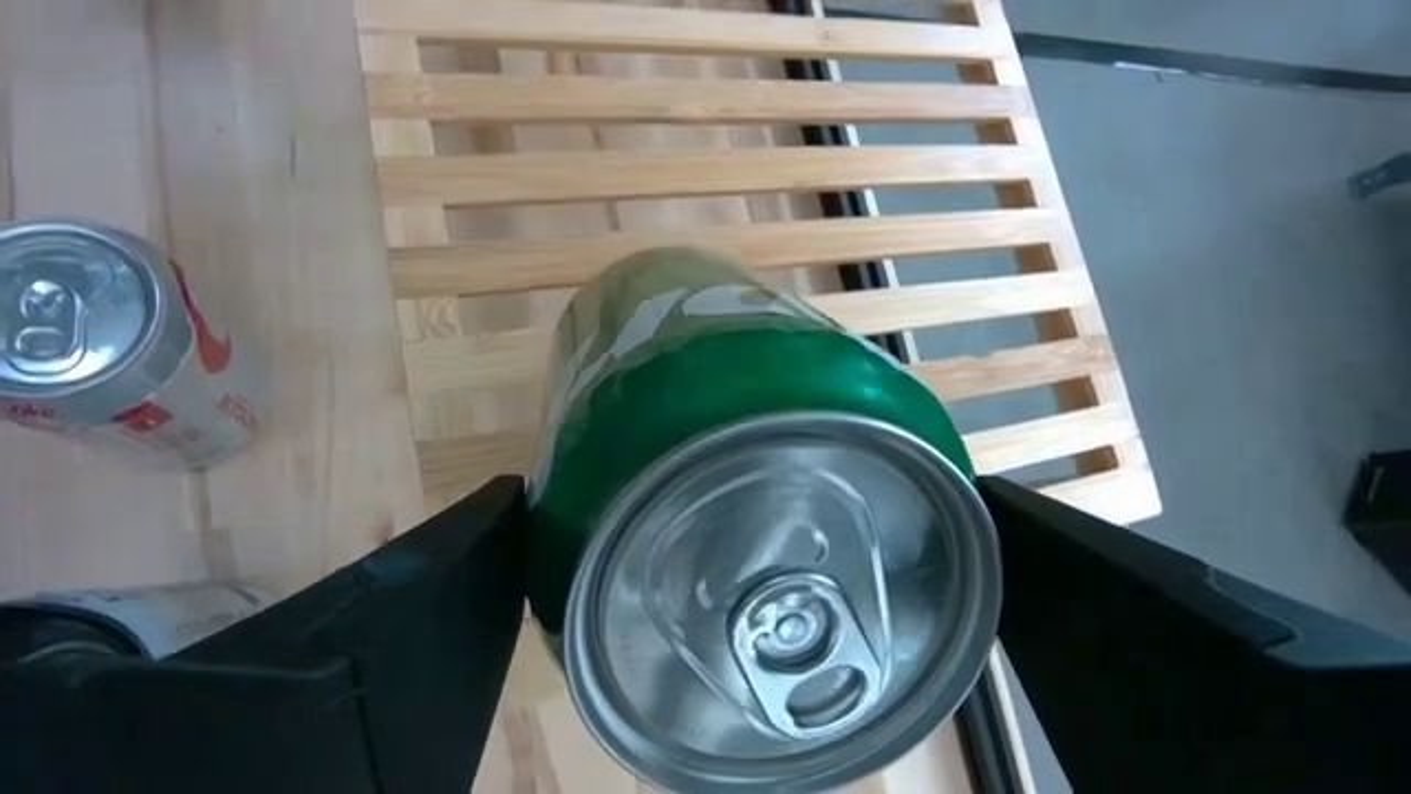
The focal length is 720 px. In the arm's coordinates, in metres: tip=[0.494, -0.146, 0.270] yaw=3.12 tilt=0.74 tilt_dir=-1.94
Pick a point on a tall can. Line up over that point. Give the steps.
Tall can: pixel (766, 570)
Where the gripper would land: (771, 513)
Gap right in the image ~ -0.011 m
Gap up in the image ~ -0.011 m
Image right, in the arm's axes = (cos(yaw), sin(yaw)) = (cos(3.12), sin(3.12)) = (-1.000, 0.022)
Image up, in the arm's axes = (-sin(yaw), cos(yaw)) = (-0.022, -1.000)
Move = gap right * image right + gap up * image up = -0.011 * (-1.000, 0.022) + (-0.011) * (-0.022, -1.000) = (0.011, 0.011) m
Goal = tip + move = (0.494, -0.146) + (0.011, 0.011) = (0.505, -0.135) m
Distance to move = sqrt(0.011**2 + 0.011**2) = 0.016 m
Lined up to begin with (within 0.02 m)? 0.016 < 0.02, so yes
